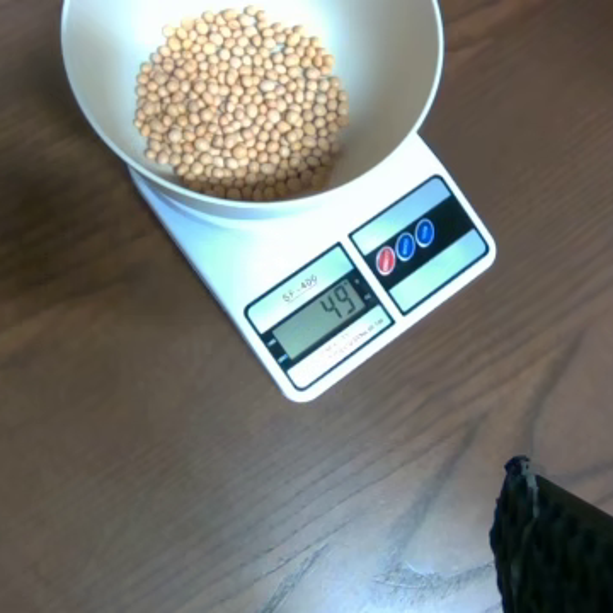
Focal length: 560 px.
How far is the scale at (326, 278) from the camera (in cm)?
32.6
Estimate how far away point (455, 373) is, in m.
0.320
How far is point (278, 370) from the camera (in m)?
0.298
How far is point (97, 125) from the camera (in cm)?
22.7
